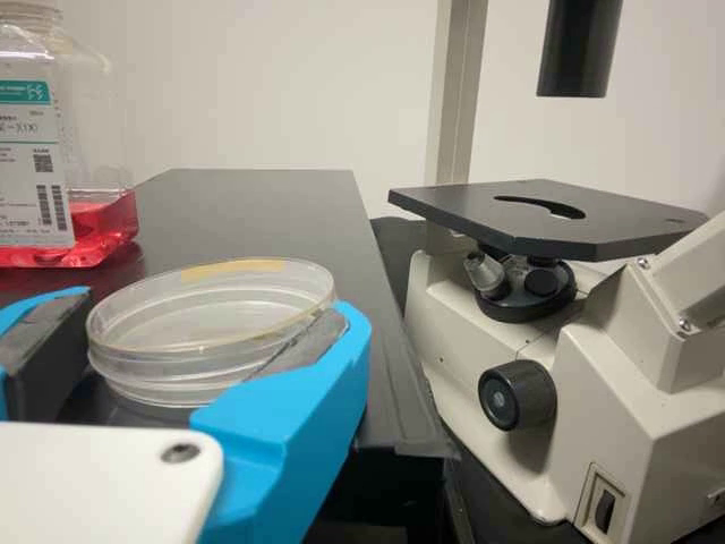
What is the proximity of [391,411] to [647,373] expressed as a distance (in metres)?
0.19

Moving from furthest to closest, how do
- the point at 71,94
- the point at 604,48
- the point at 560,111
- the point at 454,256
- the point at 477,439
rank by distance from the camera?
the point at 560,111, the point at 454,256, the point at 477,439, the point at 604,48, the point at 71,94

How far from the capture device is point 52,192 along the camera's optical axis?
27.4 centimetres

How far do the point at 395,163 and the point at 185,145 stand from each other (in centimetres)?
46.0

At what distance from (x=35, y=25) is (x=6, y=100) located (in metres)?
0.04

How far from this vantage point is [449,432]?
399 mm

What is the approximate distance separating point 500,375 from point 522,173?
860mm

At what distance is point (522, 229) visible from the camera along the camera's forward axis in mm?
302

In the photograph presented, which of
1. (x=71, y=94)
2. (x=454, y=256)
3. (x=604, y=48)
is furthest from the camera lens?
(x=454, y=256)

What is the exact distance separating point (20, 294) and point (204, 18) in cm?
89.9

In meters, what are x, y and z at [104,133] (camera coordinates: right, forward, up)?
(-0.156, 0.300, 0.083)

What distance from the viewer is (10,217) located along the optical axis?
27.7cm

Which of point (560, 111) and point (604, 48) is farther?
point (560, 111)

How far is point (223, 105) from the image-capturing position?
1.04 metres

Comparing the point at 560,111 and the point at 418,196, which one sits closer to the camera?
the point at 418,196

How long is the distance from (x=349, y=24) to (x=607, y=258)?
0.89 meters

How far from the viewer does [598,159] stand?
1067mm

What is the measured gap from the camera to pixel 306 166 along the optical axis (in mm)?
1093

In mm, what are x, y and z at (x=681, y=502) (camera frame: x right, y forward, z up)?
(184, 288, -134)

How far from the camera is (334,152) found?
1085mm

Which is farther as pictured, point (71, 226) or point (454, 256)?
point (454, 256)

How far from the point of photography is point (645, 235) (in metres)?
0.29

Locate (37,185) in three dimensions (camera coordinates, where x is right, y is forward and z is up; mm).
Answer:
(-177, 272, 47)
